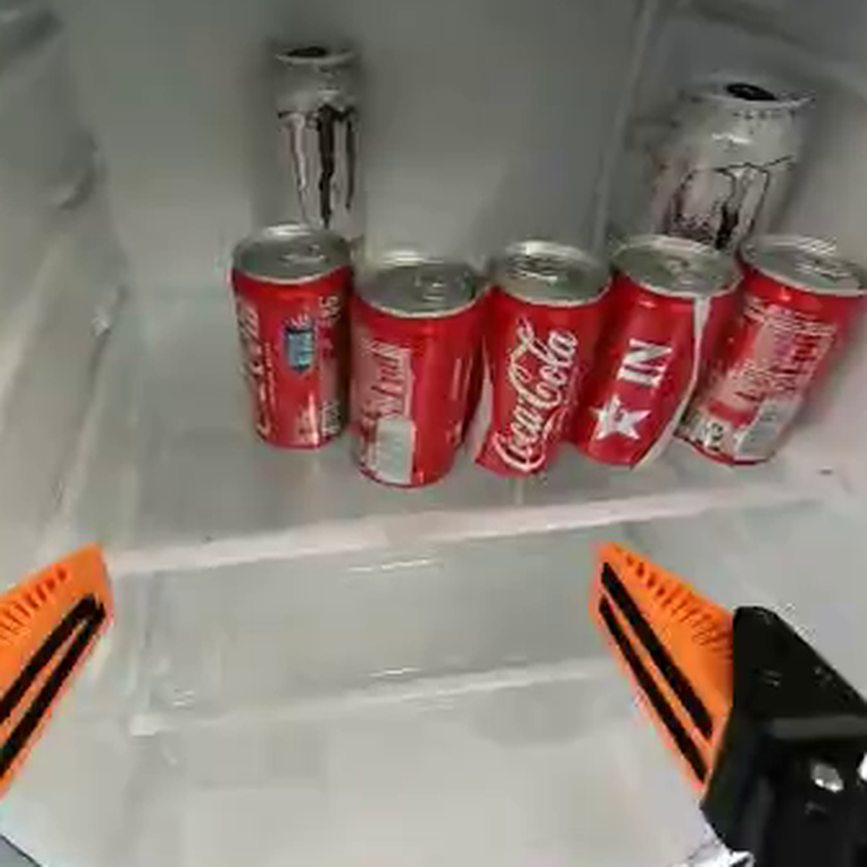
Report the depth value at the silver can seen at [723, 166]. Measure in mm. 286 mm
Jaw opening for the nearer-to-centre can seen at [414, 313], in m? 0.05 m
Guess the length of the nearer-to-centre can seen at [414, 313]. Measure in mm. 109 mm
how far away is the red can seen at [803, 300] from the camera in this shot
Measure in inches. 10 in
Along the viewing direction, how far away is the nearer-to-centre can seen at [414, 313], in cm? 25 cm
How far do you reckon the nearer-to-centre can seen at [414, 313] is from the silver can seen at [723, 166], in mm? 173 mm
